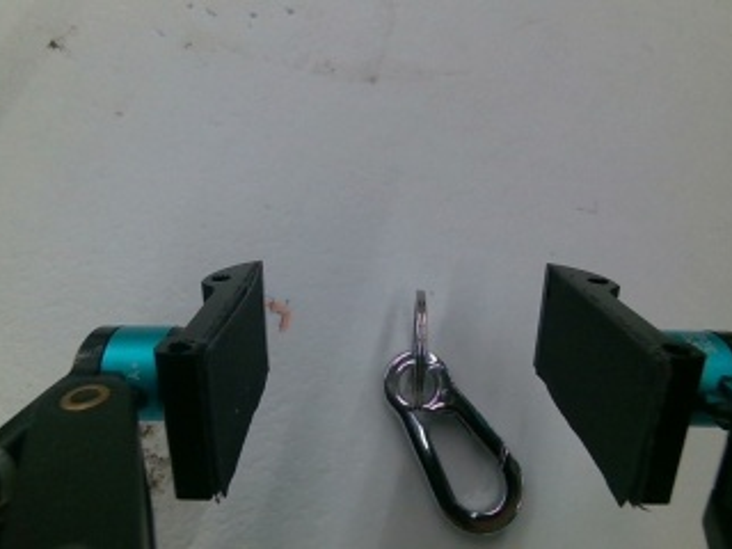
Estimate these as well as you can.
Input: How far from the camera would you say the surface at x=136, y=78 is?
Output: Around 180 millimeters.
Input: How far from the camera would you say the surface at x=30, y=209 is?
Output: Around 159 millimeters.
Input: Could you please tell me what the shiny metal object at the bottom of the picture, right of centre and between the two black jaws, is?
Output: It is a metal carabiner.
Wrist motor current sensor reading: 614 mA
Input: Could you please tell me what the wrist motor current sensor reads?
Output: 614 mA
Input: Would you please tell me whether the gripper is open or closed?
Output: It is open.
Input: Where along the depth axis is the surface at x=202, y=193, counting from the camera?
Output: Around 162 millimeters.
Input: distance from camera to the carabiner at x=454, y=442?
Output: Around 136 millimeters.
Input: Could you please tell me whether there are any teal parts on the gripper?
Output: Yes, the gripper has teal parts on both sides.
